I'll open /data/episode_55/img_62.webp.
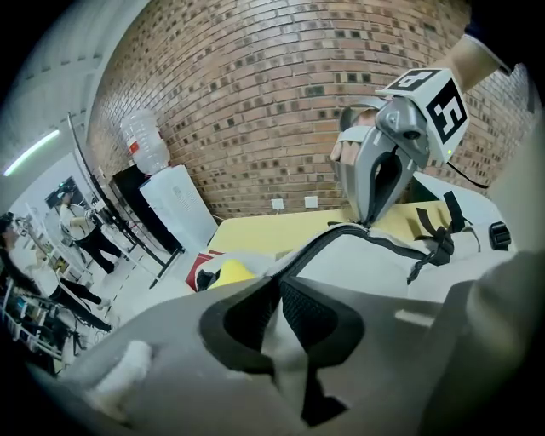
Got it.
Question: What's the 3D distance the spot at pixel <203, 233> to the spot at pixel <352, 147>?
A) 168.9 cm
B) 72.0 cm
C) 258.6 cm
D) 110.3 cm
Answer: D

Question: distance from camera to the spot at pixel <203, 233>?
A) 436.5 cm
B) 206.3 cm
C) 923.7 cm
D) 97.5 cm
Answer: D

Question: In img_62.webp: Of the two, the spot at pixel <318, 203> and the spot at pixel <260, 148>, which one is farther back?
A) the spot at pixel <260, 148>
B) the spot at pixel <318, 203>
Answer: B

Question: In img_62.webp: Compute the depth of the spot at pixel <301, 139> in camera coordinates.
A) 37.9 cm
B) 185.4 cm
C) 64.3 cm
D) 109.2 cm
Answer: C

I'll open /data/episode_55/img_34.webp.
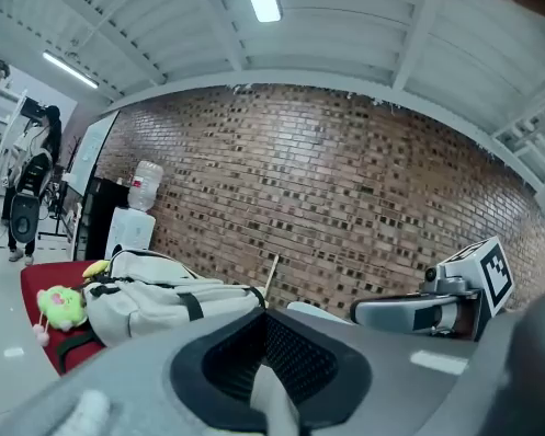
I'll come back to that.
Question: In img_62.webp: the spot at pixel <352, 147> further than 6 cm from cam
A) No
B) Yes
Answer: B

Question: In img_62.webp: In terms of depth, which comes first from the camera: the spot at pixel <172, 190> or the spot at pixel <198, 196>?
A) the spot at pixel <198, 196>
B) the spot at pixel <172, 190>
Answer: B

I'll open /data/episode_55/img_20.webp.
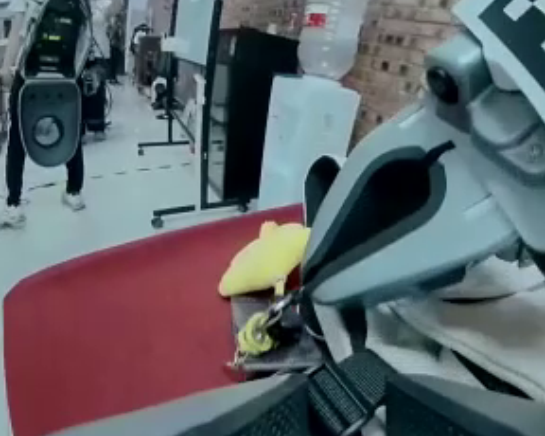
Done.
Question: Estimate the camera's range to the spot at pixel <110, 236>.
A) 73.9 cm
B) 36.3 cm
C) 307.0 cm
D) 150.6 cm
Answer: D

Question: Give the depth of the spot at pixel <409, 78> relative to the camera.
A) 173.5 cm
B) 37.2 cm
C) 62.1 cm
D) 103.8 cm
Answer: D

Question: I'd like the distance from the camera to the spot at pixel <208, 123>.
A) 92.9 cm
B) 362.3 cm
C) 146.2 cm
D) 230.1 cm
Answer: C

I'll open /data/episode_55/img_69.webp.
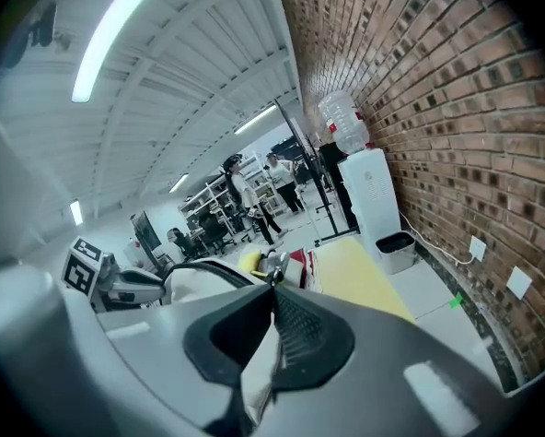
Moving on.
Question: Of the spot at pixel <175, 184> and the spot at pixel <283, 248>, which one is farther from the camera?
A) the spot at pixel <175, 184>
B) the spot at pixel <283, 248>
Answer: A

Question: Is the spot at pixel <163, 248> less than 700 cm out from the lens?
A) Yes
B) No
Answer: A

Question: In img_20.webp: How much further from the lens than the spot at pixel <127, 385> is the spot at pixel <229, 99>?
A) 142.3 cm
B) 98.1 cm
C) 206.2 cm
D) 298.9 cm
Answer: A

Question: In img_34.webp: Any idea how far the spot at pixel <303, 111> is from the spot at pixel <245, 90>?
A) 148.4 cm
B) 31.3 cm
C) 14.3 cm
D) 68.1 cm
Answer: D

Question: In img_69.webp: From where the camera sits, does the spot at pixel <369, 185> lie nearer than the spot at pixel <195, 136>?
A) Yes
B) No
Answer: A

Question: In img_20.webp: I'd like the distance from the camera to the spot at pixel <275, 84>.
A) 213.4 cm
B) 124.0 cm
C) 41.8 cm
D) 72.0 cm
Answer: B

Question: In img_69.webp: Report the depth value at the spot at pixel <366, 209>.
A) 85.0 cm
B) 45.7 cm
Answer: A

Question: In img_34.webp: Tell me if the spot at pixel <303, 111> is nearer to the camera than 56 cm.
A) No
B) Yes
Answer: A

